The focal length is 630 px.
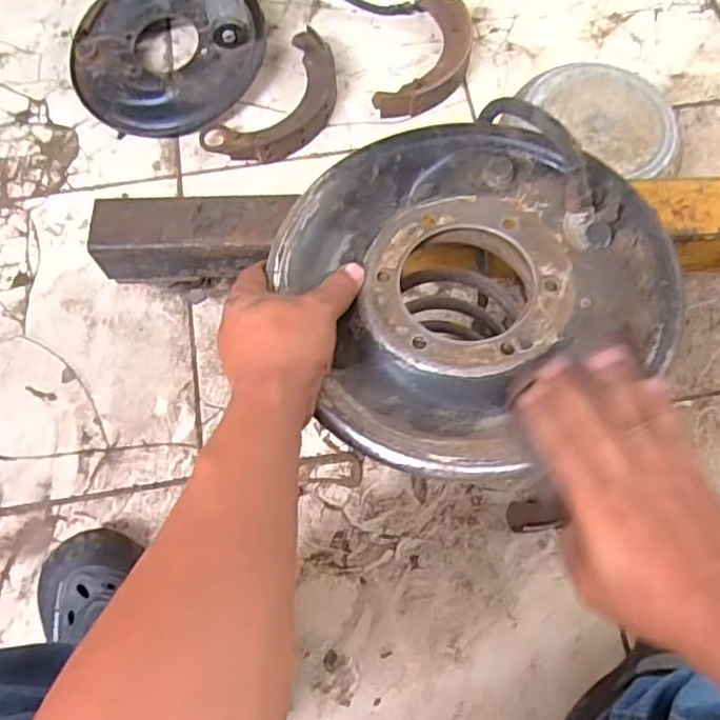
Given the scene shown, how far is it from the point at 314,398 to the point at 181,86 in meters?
0.603

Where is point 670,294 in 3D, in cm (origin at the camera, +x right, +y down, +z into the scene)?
(19.8, -4.2, 40.2)

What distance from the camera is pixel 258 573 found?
26.8 cm

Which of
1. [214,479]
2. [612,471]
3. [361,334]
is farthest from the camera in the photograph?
[361,334]

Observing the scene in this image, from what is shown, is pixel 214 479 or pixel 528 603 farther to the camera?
pixel 528 603

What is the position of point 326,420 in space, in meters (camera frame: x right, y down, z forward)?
(-0.021, 0.037, 0.389)

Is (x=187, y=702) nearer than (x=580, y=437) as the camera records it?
Yes

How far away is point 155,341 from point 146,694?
1.867 feet

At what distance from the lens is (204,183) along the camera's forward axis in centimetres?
82.1

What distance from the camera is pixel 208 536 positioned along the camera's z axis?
0.266 m

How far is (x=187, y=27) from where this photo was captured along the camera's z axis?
891 mm

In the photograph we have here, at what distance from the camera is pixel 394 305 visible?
42.5 centimetres

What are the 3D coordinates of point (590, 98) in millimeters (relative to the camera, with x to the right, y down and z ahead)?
(258, -293, 704)

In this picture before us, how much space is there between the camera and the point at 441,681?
2.026 feet

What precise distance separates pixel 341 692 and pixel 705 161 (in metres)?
0.783

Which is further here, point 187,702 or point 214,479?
point 214,479

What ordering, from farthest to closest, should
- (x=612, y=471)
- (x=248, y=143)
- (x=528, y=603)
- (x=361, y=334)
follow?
(x=248, y=143) > (x=528, y=603) > (x=361, y=334) > (x=612, y=471)

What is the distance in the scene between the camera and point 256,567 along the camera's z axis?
269 millimetres

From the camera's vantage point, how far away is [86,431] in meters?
0.707

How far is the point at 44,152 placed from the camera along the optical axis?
829mm

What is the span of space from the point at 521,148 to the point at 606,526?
0.280m

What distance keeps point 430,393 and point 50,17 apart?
2.820ft

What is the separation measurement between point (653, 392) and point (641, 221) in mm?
133
